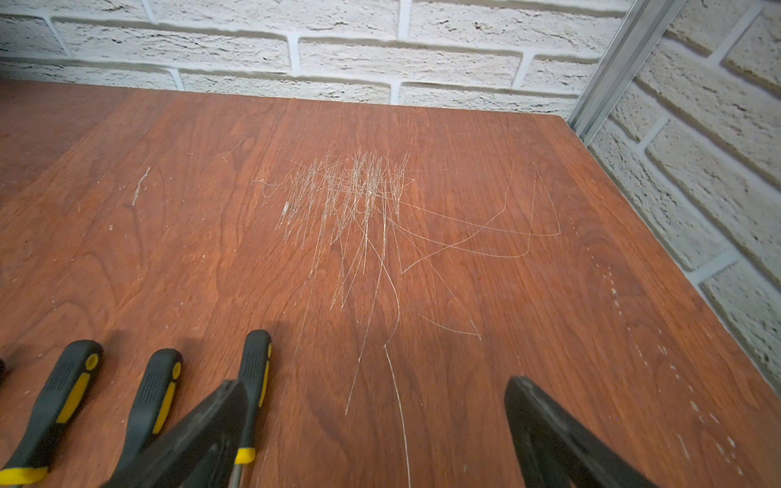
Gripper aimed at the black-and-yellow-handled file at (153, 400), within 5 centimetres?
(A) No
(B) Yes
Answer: A
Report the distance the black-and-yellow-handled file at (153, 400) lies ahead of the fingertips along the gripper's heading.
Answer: 2.5 centimetres
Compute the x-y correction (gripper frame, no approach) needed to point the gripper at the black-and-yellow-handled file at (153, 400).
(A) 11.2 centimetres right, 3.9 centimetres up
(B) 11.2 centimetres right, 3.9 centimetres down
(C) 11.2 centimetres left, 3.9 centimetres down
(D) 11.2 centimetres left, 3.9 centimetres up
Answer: C
